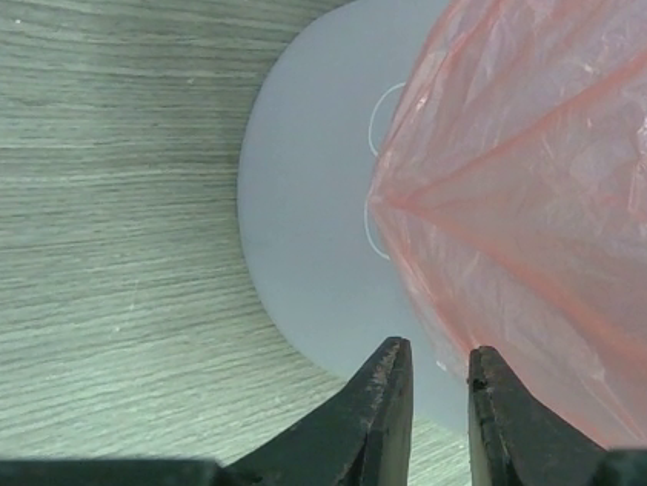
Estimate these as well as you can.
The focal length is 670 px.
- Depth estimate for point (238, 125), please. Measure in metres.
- About 0.283 m.
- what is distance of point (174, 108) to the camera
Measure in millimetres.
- About 266 mm.
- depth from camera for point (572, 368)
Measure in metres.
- About 0.136 m.
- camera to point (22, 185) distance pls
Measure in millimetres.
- About 238 mm.
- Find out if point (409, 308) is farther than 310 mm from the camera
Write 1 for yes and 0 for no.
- 0
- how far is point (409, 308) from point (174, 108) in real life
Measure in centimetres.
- About 12.8 cm.
